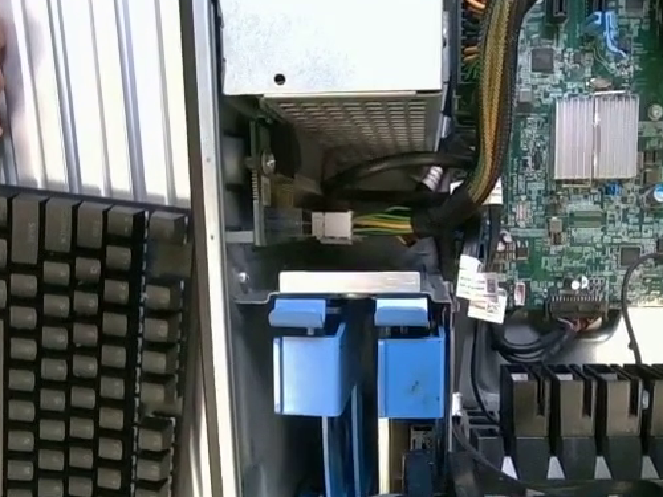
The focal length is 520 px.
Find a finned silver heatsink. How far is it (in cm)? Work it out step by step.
Location: (594, 125)
Edge pixels: (554, 137), (637, 137)
Apparent size = 637 − 554 = 83 px
Physical size ≈ 4.3 cm
Distance from the camera = focal length × physical size / apparent size = 520 × 4.3 / 83 = 26.9 cm
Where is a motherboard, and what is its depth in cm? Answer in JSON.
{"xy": [630, 165], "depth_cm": 27.8}
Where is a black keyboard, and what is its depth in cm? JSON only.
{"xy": [82, 346], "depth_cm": 30.8}
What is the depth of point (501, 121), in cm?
21.2
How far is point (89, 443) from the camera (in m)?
0.316
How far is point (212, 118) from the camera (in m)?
0.148
